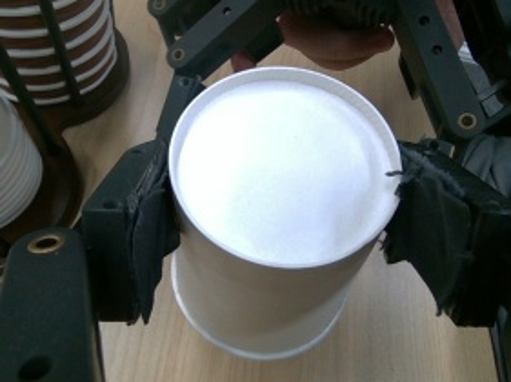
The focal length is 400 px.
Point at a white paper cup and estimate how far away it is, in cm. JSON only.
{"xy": [286, 159], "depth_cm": 9.7}
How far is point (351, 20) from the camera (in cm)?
15.7
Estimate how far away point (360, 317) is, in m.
0.230
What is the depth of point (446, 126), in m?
0.121
